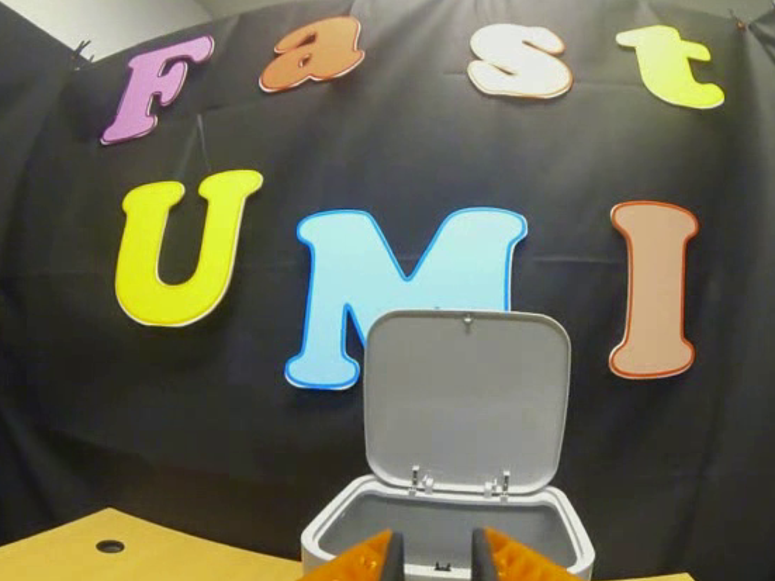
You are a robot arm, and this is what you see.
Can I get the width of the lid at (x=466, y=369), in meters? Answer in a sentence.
The lid at (x=466, y=369) is roughly 0.197 m across.

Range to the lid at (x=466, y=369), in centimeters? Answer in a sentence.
The lid at (x=466, y=369) has a depth from the camera of 41.6 cm.

